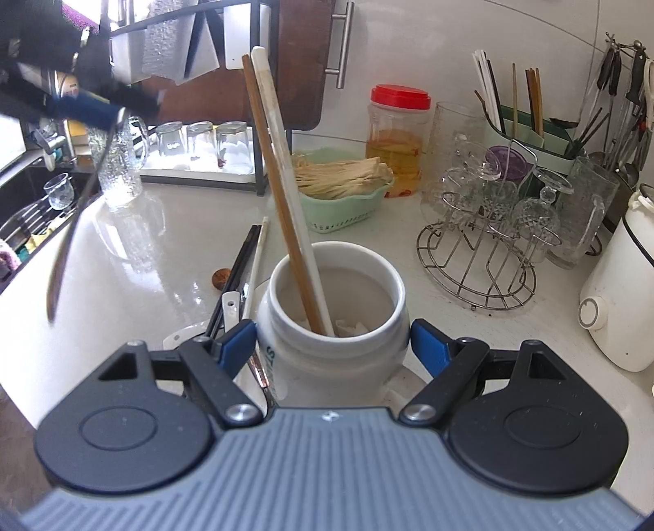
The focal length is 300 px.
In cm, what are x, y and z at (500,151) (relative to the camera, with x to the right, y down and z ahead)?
(19.9, -11.6, 30.0)

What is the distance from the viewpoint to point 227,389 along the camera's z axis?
0.06 metres

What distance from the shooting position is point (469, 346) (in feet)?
0.29

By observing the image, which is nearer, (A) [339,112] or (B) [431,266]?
(B) [431,266]

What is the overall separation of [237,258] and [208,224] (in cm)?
9.9

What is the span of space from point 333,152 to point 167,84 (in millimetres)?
341

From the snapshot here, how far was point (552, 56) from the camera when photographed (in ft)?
1.08

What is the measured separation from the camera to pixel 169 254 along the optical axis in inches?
13.29

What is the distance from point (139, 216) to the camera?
0.40 m

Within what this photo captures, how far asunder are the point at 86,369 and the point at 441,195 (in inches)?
17.20

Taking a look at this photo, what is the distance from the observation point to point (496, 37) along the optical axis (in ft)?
1.14

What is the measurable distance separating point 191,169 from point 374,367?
0.49 m

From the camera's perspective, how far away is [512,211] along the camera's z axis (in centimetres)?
33.4

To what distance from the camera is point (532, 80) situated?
1.026 feet

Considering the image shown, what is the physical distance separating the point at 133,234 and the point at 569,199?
58.3 centimetres

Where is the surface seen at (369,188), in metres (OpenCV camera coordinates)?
(0.044, -0.073, 0.345)

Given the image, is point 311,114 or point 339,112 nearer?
point 311,114

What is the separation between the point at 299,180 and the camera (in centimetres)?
38.6

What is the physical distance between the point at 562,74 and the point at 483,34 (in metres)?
0.16

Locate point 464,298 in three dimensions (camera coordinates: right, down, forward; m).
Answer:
(0.147, 0.052, 0.306)
